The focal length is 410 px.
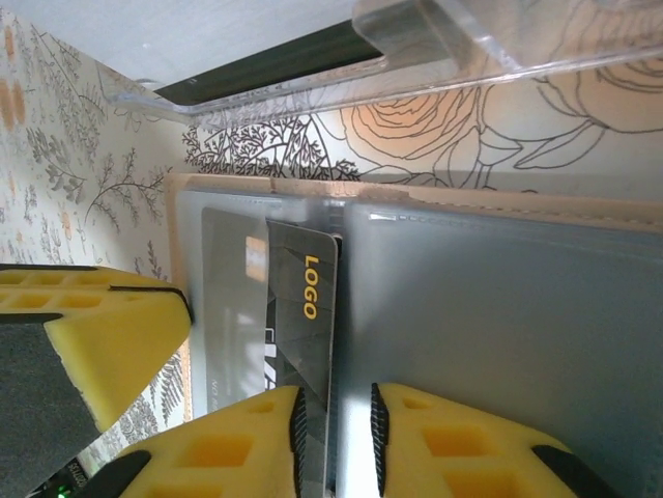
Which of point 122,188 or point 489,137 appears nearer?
point 489,137

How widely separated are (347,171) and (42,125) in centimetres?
25.3

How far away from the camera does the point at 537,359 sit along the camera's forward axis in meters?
0.068

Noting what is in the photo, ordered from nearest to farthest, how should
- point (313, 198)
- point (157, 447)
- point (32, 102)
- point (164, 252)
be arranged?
point (157, 447), point (313, 198), point (164, 252), point (32, 102)

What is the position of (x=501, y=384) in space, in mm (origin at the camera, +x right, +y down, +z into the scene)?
(30, 24, 73)

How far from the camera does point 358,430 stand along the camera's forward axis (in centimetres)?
9.6

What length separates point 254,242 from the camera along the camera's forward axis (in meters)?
0.109

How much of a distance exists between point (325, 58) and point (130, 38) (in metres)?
0.045

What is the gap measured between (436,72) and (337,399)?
7.6cm

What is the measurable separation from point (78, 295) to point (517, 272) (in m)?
0.120

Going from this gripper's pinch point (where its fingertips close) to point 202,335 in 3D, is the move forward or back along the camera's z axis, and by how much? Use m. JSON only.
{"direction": "forward", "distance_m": 0.042}

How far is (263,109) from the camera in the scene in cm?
11.2

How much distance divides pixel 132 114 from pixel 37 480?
0.438 feet

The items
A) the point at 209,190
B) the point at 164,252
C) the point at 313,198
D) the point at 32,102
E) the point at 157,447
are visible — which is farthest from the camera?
the point at 32,102

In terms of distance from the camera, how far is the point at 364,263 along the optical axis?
8.9 centimetres

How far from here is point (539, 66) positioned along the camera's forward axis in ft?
0.217

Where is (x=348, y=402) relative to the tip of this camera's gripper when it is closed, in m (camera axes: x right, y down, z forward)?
(0.002, 0.001, 0.004)

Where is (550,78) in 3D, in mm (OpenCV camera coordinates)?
(35, -28, 65)

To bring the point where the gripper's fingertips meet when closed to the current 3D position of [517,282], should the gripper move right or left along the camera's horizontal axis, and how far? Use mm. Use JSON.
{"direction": "right", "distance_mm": 30}

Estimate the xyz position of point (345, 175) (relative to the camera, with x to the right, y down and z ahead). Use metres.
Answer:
(0.003, -0.017, 0.097)

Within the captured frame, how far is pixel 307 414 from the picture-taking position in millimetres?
102

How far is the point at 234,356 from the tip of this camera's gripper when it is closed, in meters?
0.043

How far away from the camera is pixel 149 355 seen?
122mm

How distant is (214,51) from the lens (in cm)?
8.4

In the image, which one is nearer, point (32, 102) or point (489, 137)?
point (489, 137)

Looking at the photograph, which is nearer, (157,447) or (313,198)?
(157,447)

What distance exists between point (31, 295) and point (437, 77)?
12.2 centimetres
